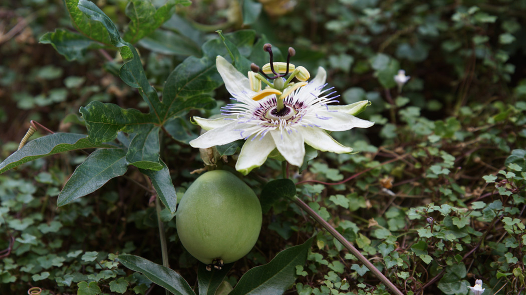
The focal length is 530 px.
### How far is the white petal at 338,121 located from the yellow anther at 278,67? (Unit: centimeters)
~4 centimeters

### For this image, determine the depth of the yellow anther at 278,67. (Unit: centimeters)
~26 centimeters

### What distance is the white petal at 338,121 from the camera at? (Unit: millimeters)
~254 millimeters

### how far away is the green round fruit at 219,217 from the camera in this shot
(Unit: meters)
~0.24 meters

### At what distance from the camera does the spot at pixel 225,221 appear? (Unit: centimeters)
~24 centimeters

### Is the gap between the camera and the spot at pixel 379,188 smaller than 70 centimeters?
yep

